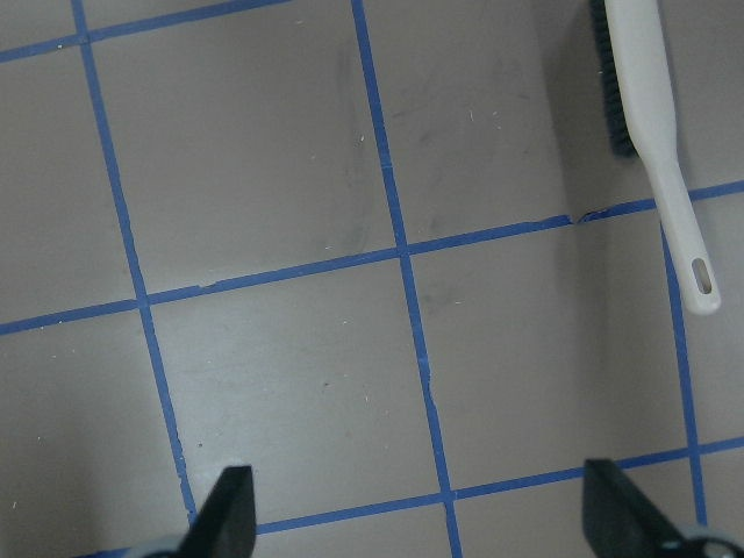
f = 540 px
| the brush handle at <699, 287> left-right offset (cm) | 23.1 right |
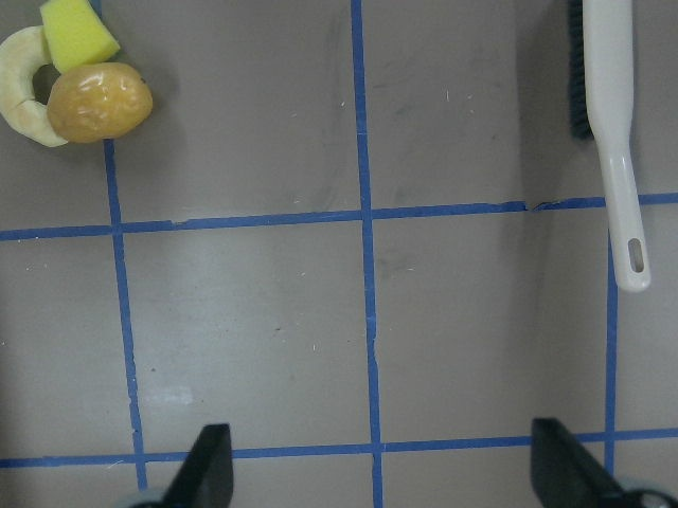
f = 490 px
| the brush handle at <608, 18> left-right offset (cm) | 20.6 right |
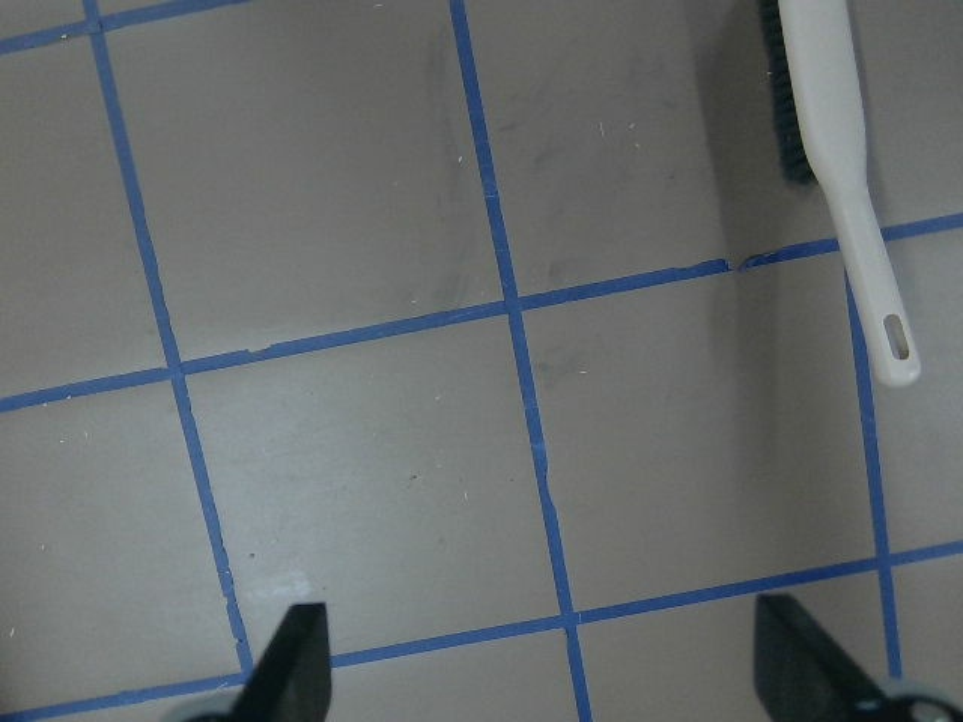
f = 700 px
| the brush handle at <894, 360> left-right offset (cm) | 22.6 right |
